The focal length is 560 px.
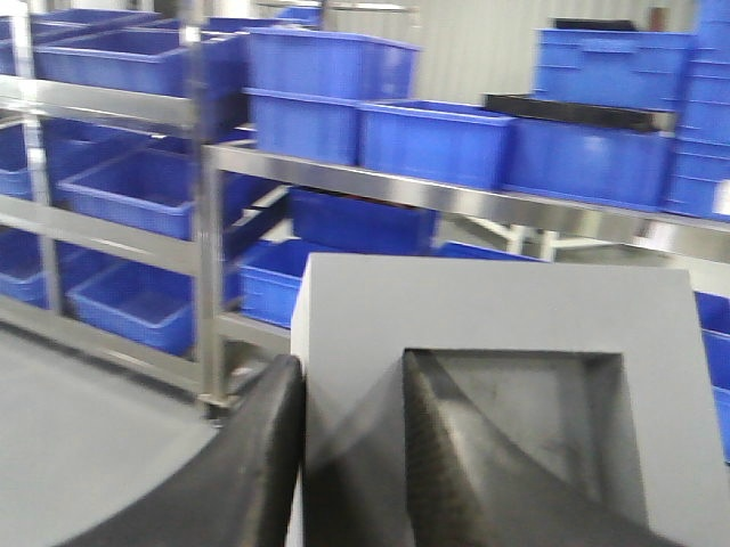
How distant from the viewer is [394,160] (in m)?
1.34

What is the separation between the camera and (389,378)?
11.4cm

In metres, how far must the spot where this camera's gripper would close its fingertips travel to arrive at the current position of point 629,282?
0.07

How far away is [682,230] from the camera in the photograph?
3.451 feet

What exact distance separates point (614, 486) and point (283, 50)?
143.8 centimetres

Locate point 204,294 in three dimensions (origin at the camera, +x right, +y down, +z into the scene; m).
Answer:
(-0.439, 0.129, 1.659)

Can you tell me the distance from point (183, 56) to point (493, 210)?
0.96 metres

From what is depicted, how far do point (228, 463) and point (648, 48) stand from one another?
1371mm

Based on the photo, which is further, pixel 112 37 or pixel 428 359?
pixel 112 37

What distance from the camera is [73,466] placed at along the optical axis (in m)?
1.58

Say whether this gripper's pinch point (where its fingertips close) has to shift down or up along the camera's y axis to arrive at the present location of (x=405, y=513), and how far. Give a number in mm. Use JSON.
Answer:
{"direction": "down", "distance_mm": 20}

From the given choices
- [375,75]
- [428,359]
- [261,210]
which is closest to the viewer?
[428,359]

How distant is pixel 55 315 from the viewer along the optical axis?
2.02 meters

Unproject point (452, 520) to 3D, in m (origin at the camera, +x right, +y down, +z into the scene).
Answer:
(0.013, 0.036, 0.077)

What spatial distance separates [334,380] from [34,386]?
83.87 inches

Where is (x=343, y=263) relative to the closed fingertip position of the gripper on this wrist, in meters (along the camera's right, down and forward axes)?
(-0.003, -0.027, 0.001)

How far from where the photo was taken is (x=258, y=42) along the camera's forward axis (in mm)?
1455

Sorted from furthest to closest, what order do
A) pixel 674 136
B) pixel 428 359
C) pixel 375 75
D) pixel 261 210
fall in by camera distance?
pixel 261 210, pixel 375 75, pixel 674 136, pixel 428 359

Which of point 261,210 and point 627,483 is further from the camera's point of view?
point 261,210

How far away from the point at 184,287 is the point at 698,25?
170.1 cm

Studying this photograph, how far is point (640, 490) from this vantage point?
0.11 metres

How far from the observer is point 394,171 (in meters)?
1.35

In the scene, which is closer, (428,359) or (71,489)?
(428,359)

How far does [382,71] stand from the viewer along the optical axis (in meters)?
1.49

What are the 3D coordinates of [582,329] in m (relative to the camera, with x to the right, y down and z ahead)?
(0.049, 0.017, 0.121)

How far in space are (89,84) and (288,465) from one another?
1.81 metres

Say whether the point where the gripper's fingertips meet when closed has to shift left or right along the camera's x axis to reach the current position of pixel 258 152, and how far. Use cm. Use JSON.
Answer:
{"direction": "left", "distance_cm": 25.1}
